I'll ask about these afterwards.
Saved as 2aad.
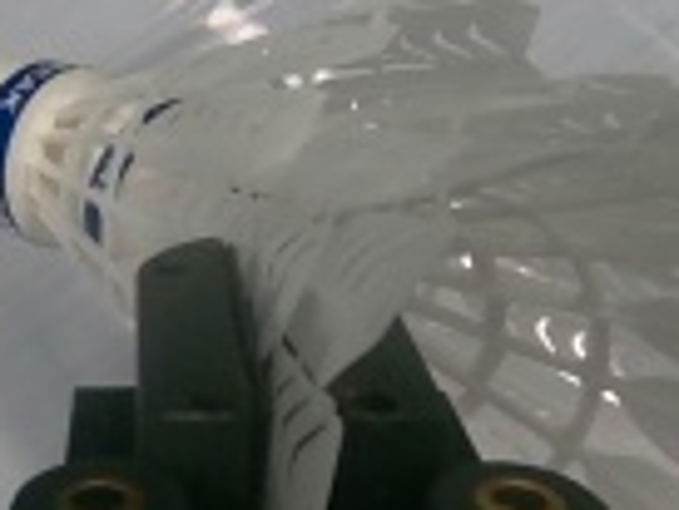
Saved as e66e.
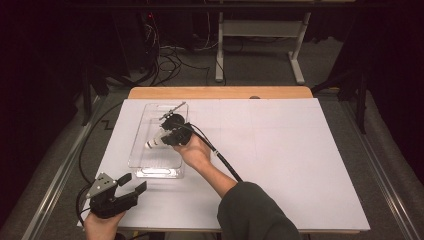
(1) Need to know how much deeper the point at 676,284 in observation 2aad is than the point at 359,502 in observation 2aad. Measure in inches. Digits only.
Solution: 3.1
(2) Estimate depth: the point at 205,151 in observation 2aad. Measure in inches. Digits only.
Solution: 4.6
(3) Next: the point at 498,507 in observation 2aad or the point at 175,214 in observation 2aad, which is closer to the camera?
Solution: point at 498,507 in observation 2aad
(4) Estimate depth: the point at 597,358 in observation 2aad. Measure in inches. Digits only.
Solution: 6.3
